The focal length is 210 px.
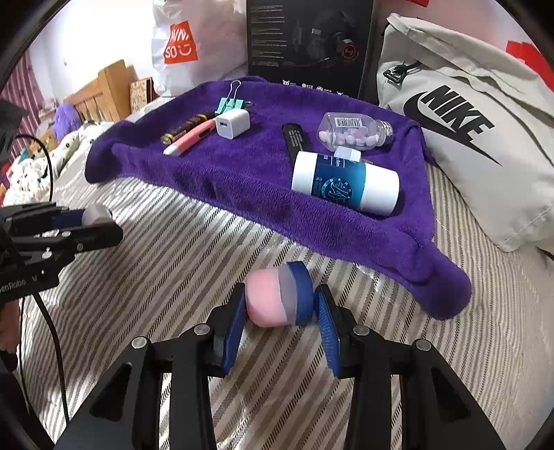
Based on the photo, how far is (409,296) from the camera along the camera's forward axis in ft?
0.396

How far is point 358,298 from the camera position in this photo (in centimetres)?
12.3

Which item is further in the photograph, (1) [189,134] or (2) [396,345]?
(1) [189,134]

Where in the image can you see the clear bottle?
(353, 133)

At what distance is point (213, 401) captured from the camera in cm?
8.7

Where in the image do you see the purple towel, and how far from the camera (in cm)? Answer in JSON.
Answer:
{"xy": [242, 179], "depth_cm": 12.7}

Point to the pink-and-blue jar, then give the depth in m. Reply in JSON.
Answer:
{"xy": [277, 299], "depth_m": 0.104}

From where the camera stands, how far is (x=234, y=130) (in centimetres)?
20.5

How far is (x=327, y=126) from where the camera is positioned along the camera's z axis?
0.614 ft

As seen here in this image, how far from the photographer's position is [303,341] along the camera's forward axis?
109 millimetres

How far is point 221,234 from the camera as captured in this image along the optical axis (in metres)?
0.149

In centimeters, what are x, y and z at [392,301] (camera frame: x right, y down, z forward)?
(7.2, 4.2, 12.1)

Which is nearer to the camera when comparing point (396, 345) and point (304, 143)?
point (396, 345)

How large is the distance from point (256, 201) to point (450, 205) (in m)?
0.201

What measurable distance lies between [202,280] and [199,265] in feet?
0.039

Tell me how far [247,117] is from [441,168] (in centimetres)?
23.8

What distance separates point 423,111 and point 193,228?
27.7cm

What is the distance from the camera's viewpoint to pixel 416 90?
0.179 meters

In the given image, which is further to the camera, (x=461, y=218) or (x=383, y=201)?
(x=461, y=218)

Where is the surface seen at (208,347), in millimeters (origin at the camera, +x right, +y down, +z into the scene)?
(-27, 42, 69)
